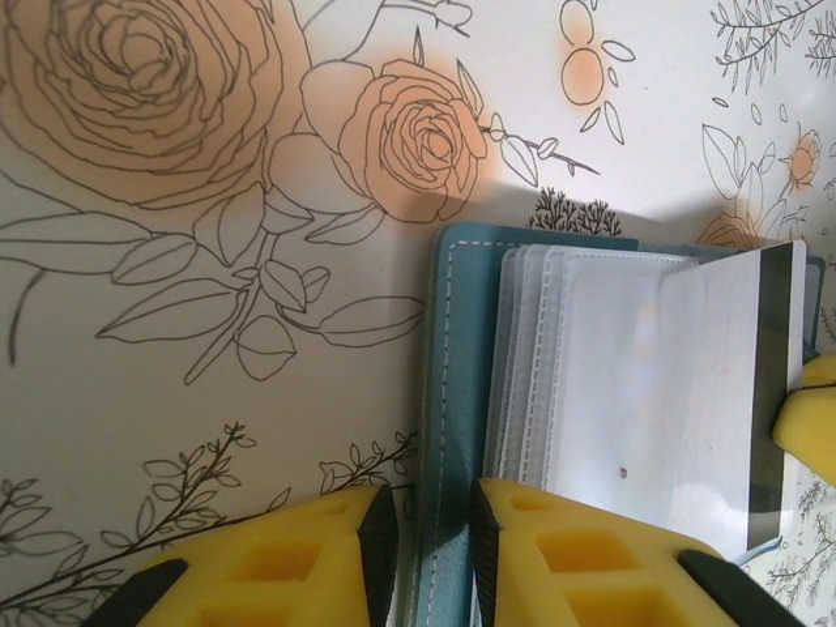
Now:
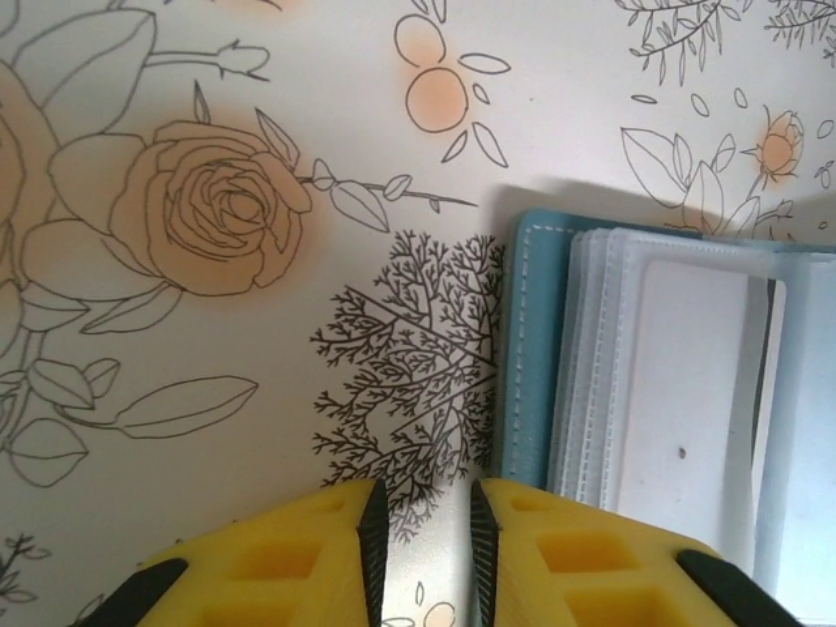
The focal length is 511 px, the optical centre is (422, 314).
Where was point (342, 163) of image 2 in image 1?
[512, 120]
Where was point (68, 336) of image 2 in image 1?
[295, 241]
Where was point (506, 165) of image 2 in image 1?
[623, 142]
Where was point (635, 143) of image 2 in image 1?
[710, 139]
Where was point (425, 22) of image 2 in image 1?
[582, 7]
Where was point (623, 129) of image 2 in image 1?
[704, 126]
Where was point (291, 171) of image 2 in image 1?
[476, 120]
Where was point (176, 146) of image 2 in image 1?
[396, 82]
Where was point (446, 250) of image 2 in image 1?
[574, 209]
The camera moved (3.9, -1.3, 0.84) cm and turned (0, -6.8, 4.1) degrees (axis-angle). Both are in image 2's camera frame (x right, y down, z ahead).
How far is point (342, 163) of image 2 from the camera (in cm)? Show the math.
In image 1: (512, 120)
Lens distortion: small
Corrected for the turn = (512, 120) rotated by (0, 6.8, -4.1) degrees = (561, 106)
Parallax in x = 561 - 342 = 219 px
Pixels from centre = 561 - 422 = 139 px
Depth = (focal length * move right - pixels from centre * move ahead) / parallax = (511 * 3.9 - 139 * 0.84) / 219 = (1992.9 - 116.76) / 219 = 1876.14 / 219 = 8.6 cm
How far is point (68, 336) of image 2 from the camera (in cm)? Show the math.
In image 1: (295, 241)
Lens distortion: small
Corrected for the turn = (295, 241) rotated by (0, 6.8, -4.1) degrees = (353, 250)
Parallax in x = 353 - 68 = 285 px
Pixels from centre = 353 - 422 = -69 px
Depth = (focal length * move right - pixels from centre * move ahead) / parallax = (511 * 3.9 - (-69) * 0.84) / 285 = (1992.9 - (-57.96)) / 285 = 2050.86 / 285 = 7.2 cm
